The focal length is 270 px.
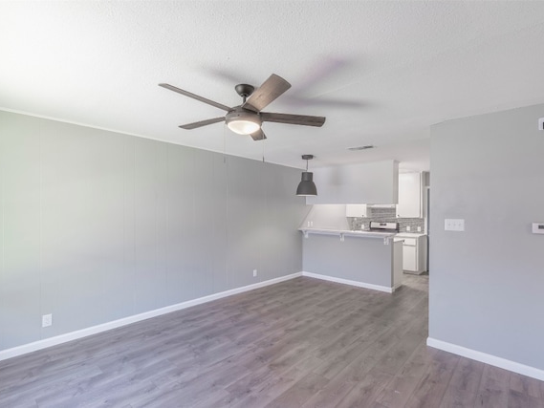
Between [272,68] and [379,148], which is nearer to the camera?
[272,68]

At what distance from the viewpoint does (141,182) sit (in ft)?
12.0

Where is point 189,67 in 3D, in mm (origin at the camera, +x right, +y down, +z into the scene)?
(-574, -955, 1916)

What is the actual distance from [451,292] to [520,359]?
0.73m

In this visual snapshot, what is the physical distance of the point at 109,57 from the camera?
5.94ft

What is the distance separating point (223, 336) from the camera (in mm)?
3240

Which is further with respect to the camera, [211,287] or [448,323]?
[211,287]

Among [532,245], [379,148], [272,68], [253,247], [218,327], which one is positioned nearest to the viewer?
[272,68]

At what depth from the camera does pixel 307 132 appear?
344 cm

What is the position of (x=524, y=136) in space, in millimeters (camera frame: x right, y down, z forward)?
(2336, -627, 2484)

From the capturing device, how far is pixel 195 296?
4.23 metres

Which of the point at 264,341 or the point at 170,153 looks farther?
the point at 170,153

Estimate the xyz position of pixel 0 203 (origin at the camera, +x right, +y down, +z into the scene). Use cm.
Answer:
(-264, -1, 270)

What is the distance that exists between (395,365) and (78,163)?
401 centimetres

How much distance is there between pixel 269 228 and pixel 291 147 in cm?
183

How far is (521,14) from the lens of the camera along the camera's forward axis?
4.39 ft

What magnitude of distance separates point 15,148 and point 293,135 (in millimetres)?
2992

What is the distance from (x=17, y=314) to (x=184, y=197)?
219 cm

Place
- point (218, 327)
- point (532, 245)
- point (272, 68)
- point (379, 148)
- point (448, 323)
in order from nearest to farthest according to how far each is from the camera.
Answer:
1. point (272, 68)
2. point (532, 245)
3. point (448, 323)
4. point (218, 327)
5. point (379, 148)

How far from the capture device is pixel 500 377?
2402 mm

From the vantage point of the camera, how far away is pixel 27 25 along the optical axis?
4.96ft

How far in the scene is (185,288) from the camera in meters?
4.11

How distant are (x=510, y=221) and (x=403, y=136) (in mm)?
1540
